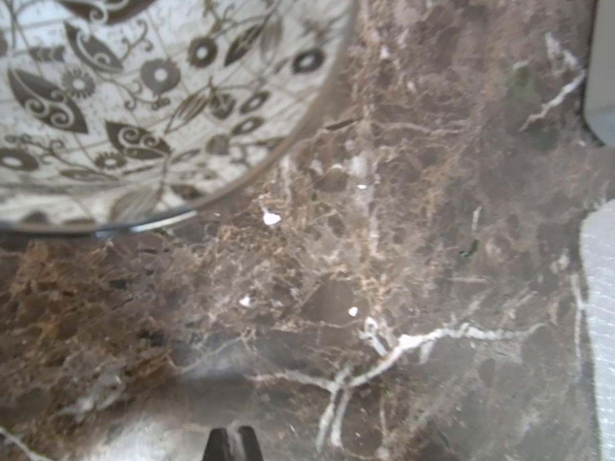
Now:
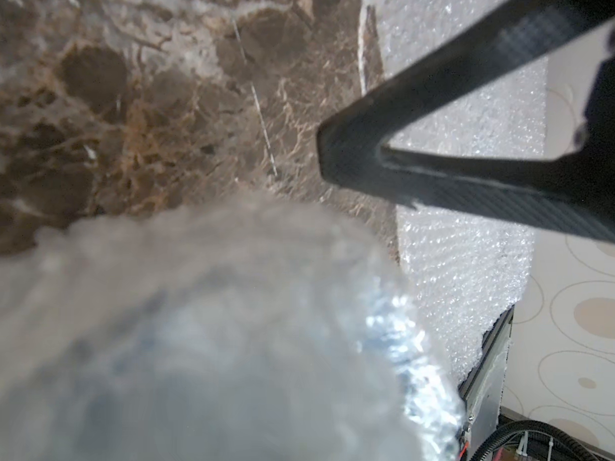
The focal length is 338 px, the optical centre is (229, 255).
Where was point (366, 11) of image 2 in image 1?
[580, 313]
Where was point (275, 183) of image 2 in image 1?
[536, 412]
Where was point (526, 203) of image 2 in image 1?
out of view
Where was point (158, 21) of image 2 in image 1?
[505, 344]
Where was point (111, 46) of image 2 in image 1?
[491, 357]
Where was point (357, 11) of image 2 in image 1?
[575, 314]
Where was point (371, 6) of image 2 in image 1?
[583, 309]
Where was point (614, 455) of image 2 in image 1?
out of view
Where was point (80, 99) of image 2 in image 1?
[481, 379]
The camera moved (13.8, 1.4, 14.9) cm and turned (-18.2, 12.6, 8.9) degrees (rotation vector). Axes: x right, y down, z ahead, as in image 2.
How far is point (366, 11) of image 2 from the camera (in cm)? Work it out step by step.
Same point in image 1: (580, 313)
Lens distortion: small, but non-square pixels can throw off triangulation
Estimated depth ≈ 14.4 cm
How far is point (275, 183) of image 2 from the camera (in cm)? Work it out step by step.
Same point in image 1: (536, 412)
Lens distortion: small, but non-square pixels can throw off triangulation
Estimated depth ≈ 12.9 cm
